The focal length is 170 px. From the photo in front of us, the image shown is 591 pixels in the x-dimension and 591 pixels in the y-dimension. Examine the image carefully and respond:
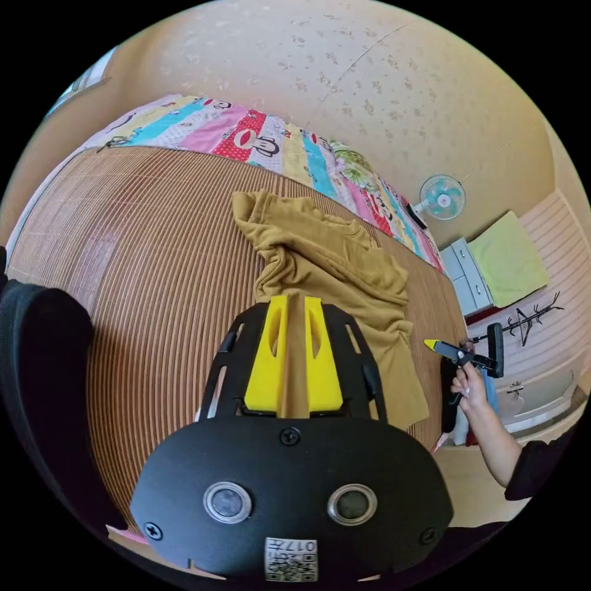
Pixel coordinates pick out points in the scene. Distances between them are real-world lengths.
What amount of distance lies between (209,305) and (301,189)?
0.408 metres

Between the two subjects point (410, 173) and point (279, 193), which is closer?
point (279, 193)

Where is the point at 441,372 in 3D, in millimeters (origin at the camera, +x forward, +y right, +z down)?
(487, 538, 274)

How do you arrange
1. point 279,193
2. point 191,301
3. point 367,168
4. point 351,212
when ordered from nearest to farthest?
1. point 191,301
2. point 279,193
3. point 351,212
4. point 367,168

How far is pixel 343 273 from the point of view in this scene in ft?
1.097

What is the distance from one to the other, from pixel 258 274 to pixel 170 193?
24.6 cm

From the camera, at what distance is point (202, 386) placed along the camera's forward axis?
177 millimetres

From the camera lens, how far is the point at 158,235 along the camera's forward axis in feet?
0.683

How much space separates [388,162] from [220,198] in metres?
1.283

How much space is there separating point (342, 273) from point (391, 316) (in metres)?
0.159

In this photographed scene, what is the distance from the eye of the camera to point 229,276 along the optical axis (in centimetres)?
24.8

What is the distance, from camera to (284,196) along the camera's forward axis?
1.262 feet

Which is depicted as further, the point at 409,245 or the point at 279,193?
the point at 409,245

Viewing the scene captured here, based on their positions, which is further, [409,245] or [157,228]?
[409,245]

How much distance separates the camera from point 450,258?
5.093ft

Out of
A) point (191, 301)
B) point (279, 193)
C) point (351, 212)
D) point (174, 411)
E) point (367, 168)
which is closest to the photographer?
point (174, 411)

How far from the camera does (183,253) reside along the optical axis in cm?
22.2

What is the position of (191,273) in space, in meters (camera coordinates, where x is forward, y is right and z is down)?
(0.221, -0.155, -0.039)

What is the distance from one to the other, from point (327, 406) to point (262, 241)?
0.255m

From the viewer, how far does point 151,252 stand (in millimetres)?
196

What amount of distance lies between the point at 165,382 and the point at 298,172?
619 millimetres

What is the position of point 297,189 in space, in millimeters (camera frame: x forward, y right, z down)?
(425, -3, -306)

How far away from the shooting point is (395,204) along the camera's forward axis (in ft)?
3.051
